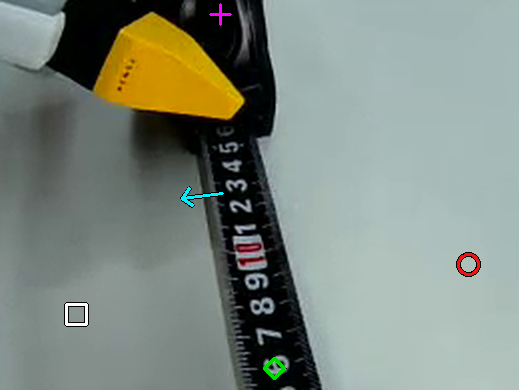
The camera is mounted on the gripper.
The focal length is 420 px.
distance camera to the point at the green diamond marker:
10.9 centimetres
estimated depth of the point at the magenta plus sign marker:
15.7 centimetres
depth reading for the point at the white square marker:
15.7 centimetres
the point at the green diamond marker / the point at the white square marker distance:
9.2 centimetres
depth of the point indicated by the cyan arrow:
17.5 centimetres
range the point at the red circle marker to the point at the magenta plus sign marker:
13.4 centimetres
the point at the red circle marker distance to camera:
14.1 centimetres
